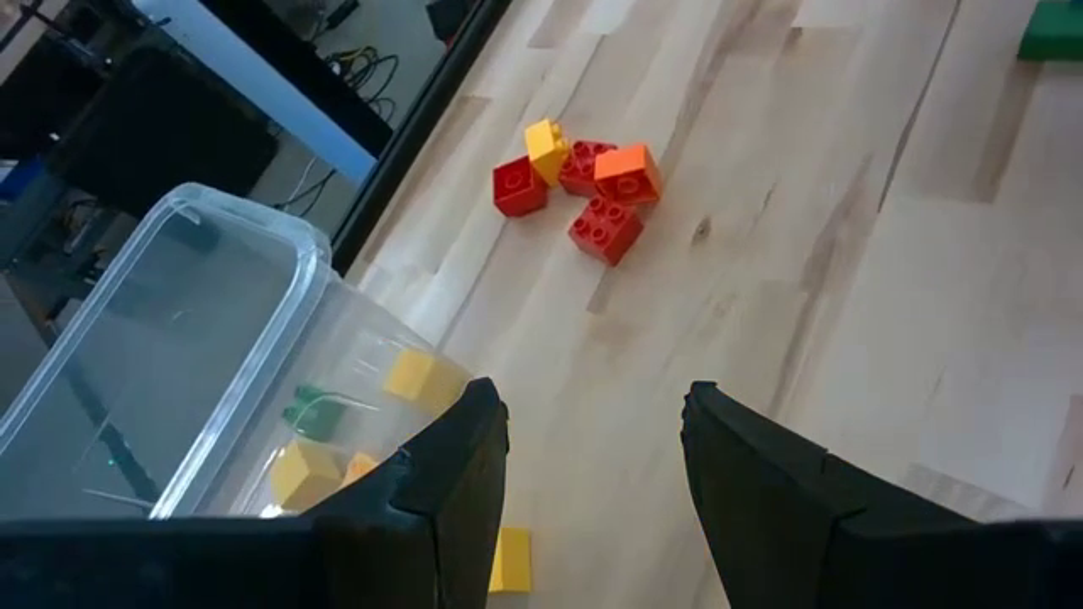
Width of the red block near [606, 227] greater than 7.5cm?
No

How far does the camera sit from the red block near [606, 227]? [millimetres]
329

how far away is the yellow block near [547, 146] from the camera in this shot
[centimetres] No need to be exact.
36

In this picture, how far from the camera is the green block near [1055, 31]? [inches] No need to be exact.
10

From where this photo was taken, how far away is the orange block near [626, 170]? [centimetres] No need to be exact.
32

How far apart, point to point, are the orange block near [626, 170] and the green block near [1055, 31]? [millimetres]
211

